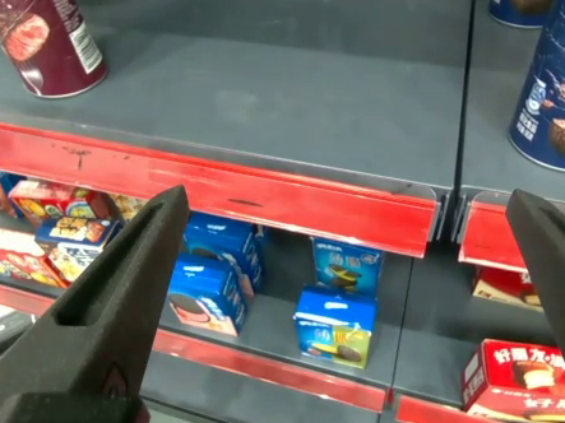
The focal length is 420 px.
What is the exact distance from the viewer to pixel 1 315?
46.85 inches

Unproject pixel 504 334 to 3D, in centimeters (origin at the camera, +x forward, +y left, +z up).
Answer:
(56.5, -31.5, -17.5)

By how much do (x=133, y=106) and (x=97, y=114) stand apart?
2.7 cm

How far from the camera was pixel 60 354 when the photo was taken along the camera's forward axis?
0.072 m

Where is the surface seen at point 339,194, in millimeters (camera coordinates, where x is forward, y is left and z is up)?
(277, -39, 11)

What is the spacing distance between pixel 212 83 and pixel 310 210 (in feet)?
0.471

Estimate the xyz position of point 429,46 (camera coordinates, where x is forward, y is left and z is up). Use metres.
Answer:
(0.369, -0.134, 0.150)

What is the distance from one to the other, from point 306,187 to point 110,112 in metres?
0.170

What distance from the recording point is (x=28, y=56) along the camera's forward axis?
12.87 inches

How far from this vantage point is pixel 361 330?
1.527 feet

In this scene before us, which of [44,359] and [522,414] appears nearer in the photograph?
[44,359]

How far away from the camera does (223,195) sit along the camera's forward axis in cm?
31.0

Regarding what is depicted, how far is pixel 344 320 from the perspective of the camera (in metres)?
0.468

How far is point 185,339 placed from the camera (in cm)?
59.6

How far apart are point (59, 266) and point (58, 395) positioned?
0.622 metres

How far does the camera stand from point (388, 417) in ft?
2.027

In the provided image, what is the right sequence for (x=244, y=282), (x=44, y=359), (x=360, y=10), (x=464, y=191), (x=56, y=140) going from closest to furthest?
(x=44, y=359) < (x=464, y=191) < (x=56, y=140) < (x=360, y=10) < (x=244, y=282)

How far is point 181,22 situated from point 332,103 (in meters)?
0.191

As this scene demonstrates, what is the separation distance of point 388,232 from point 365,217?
1.9 cm

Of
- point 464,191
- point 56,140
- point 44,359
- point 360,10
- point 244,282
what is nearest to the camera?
point 44,359

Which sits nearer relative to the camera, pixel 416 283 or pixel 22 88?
pixel 22 88

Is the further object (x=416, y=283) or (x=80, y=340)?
(x=416, y=283)

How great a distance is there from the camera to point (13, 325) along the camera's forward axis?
1.162 m
